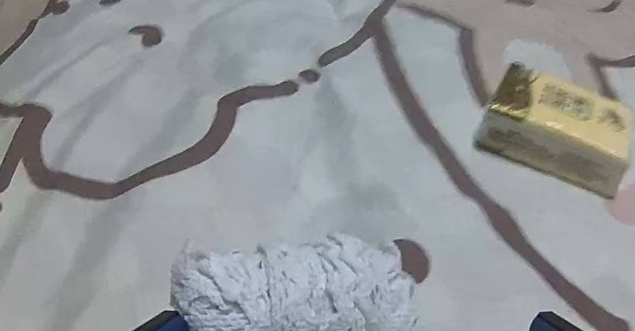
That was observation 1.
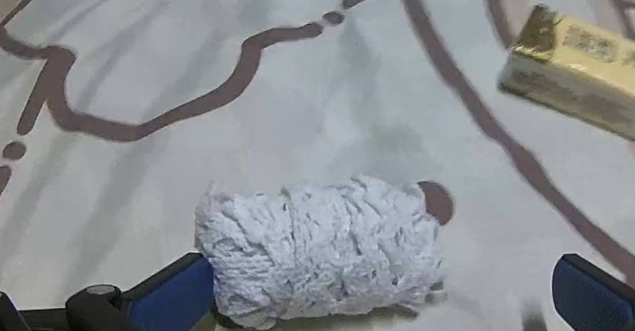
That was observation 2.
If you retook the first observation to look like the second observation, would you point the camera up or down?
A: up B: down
B
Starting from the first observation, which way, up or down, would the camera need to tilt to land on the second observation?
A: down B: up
A
